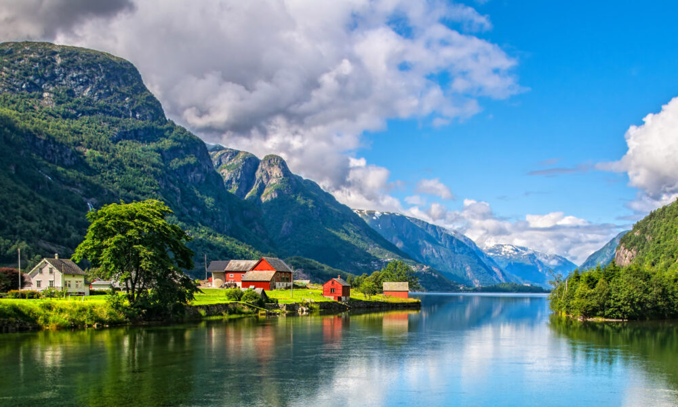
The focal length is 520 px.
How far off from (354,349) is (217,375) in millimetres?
17222

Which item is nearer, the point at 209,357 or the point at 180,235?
the point at 209,357

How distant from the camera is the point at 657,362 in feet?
144

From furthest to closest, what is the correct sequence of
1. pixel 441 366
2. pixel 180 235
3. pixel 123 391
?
pixel 180 235 > pixel 441 366 > pixel 123 391

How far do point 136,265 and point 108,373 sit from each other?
3748cm

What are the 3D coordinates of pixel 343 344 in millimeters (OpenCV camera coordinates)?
(451, 14389, 53000)

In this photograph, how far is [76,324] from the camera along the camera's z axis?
62781 millimetres

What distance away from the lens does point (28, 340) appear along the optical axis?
50.0 m

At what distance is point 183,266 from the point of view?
78.9 m

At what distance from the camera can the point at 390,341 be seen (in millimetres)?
56844

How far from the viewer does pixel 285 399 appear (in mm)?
29078

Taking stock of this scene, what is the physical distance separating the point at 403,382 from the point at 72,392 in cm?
2008

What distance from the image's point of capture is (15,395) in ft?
94.4

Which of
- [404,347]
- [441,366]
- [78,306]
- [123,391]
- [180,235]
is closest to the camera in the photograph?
[123,391]

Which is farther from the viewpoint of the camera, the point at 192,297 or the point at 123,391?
the point at 192,297

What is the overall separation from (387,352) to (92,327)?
124ft

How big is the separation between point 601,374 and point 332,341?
2630cm

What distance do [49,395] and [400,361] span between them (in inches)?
1006

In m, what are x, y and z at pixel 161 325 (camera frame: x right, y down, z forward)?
(-23.52, 16.15, 68.75)

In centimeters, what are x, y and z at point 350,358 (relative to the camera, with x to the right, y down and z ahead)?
(95, 1309, 4378)

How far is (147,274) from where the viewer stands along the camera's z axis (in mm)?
71562

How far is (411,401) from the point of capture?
29516mm
